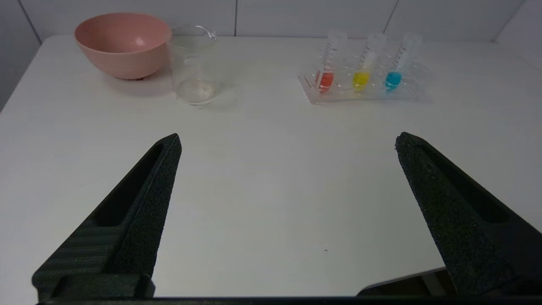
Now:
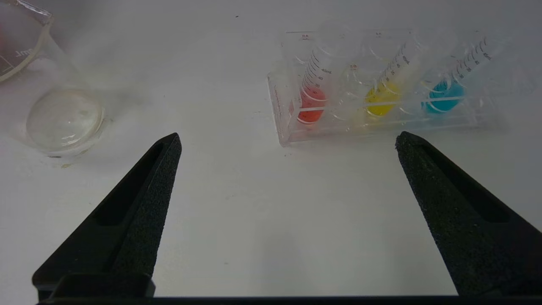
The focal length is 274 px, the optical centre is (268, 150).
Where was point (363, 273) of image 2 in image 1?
[367, 156]
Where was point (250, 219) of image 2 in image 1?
[302, 132]
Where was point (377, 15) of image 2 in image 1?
[353, 52]
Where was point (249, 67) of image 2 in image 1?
[287, 72]
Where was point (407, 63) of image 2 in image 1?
[369, 50]
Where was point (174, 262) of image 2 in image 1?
[265, 148]
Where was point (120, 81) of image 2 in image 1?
[220, 76]
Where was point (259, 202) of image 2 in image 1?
[305, 126]
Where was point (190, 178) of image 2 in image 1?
[266, 116]
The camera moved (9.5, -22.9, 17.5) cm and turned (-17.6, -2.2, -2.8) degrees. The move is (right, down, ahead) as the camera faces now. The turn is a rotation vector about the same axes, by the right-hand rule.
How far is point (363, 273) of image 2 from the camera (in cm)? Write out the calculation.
Same point in image 1: (367, 156)
Lens distortion: small
Corrected for the turn = (367, 156) rotated by (17.6, 2.2, 2.8) degrees = (385, 75)
Parallax in y = 75 - 273 = -198 px
Pixels from centre = 75 - 150 = -75 px
Depth = (focal length · move down - pixels from centre · move ahead) / parallax = (274 · (-22.9) - (-75) · 17.5) / (-198) = (-6274.6 - (-1312.5)) / (-198) = -4962.1 / (-198) = 25.1 cm
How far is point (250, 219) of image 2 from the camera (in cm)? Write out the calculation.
Same point in image 1: (302, 132)
Lens distortion: small
Corrected for the turn = (302, 132) rotated by (17.6, 2.2, 2.8) degrees = (319, 45)
Parallax in y = 45 - 219 = -174 px
Pixels from centre = 45 - 150 = -105 px
Depth = (focal length · move down - pixels from centre · move ahead) / parallax = (274 · (-22.9) - (-105) · 17.5) / (-174) = (-6274.6 - (-1837.5)) / (-174) = -4437.1 / (-174) = 25.5 cm
